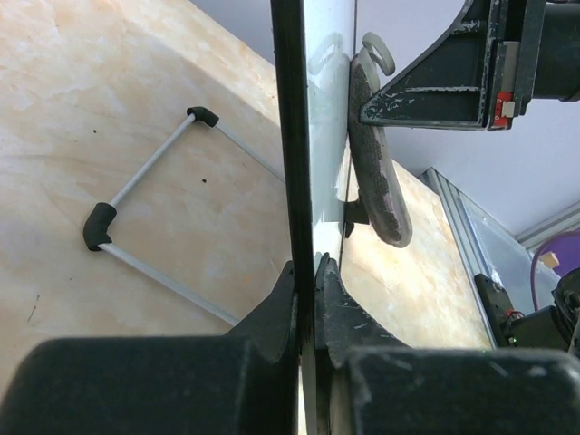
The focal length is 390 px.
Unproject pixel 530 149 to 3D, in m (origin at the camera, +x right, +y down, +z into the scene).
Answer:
(0.406, -0.114, 0.637)

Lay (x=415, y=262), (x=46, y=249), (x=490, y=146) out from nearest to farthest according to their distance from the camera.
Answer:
(x=46, y=249) < (x=415, y=262) < (x=490, y=146)

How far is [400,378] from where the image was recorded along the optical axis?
3.1 cm

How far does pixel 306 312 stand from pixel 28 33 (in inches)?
10.49

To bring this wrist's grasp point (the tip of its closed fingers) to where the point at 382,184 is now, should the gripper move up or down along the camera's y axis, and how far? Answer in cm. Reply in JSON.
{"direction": "up", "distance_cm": 4.2}

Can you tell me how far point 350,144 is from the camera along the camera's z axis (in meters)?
0.286

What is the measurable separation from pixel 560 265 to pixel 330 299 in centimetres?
95.7

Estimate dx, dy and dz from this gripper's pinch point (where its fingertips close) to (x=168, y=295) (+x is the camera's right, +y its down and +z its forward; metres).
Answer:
(-0.072, 0.022, 0.063)

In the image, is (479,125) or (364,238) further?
(364,238)

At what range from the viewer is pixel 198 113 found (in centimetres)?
30.9

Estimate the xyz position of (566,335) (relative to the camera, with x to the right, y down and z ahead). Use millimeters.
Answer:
(299, 128, 404)

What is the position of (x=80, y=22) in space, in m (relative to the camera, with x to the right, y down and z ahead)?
(-0.150, -0.140, 0.286)

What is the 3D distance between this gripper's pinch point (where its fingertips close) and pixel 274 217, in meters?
0.162

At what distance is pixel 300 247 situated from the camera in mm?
99

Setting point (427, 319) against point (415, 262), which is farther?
point (415, 262)

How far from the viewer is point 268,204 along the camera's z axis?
313 millimetres

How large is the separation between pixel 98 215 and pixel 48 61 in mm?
115

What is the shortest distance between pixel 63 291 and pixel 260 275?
0.386 feet

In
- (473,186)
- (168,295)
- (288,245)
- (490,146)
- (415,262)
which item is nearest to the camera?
(168,295)

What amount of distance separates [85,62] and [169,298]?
0.566 ft

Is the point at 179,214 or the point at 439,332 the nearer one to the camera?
the point at 179,214

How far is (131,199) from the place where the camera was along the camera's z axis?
23.0 centimetres

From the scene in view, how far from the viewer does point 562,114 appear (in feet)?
1.933

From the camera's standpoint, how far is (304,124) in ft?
0.266

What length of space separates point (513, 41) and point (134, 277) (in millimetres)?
259

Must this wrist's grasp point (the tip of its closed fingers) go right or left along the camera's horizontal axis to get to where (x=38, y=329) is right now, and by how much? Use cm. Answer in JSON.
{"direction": "left", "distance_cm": 11.1}

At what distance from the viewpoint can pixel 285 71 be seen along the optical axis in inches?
2.92
